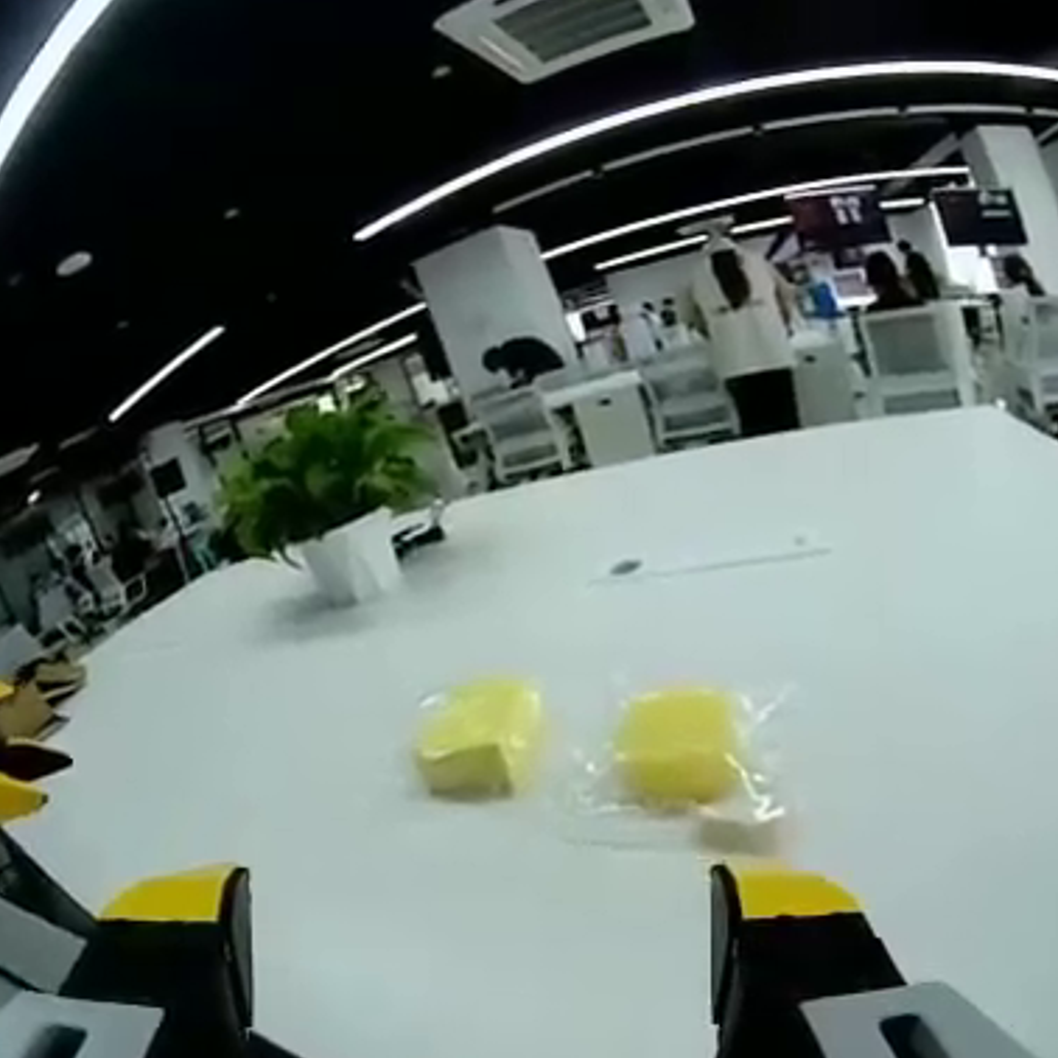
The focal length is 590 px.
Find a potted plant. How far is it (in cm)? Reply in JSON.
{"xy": [320, 491], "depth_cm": 80.9}
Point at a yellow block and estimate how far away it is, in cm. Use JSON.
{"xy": [482, 737], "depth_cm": 40.4}
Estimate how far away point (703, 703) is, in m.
0.346
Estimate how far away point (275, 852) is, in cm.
42.1
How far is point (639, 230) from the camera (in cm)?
542.1
